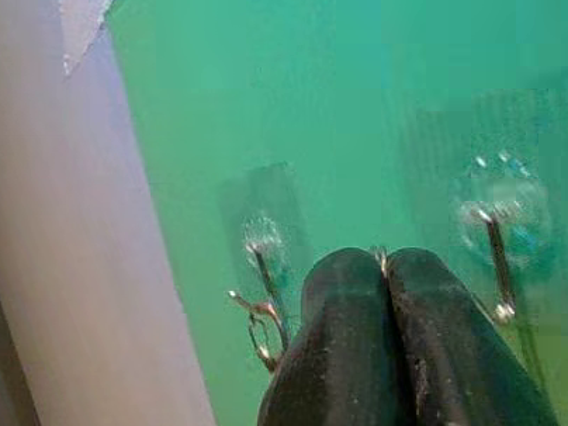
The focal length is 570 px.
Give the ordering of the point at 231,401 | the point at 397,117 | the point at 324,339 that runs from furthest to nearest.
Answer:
the point at 231,401 > the point at 397,117 > the point at 324,339

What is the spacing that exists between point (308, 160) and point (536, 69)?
0.078 meters

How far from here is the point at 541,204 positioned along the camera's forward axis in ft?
0.365

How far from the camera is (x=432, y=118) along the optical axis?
12.8cm

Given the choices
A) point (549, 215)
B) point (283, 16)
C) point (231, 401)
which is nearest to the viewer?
point (549, 215)

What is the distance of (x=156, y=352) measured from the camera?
0.336 metres

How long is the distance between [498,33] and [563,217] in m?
0.039

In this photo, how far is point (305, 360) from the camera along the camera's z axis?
67mm

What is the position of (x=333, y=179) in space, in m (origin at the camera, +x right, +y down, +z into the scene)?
(0.014, -0.010, 0.162)

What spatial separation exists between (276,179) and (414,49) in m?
0.072

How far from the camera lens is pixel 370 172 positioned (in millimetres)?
149

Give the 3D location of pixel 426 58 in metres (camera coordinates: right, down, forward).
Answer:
(0.032, -0.035, 0.126)

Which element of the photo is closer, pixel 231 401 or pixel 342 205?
pixel 342 205

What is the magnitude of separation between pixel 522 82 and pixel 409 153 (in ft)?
0.112

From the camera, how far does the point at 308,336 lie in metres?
0.072

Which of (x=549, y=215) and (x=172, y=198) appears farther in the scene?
(x=172, y=198)

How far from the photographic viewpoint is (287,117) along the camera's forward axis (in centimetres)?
17.6

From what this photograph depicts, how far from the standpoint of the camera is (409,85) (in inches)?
5.19

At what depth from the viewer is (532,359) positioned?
12.4 centimetres

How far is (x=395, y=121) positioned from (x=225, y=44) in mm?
83

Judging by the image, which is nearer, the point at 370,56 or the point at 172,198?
the point at 370,56

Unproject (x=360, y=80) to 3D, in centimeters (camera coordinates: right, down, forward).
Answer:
(2.0, -3.4, 14.5)
